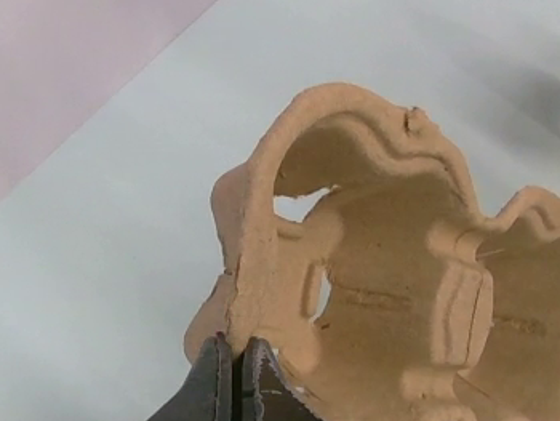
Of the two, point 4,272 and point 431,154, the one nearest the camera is point 431,154.
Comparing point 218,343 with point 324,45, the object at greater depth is point 324,45.
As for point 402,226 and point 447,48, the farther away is point 447,48.
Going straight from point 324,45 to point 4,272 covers 39.2cm.
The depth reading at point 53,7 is 50.0cm.
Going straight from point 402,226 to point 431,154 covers 3.2cm.
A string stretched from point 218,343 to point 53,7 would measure 44.3cm.
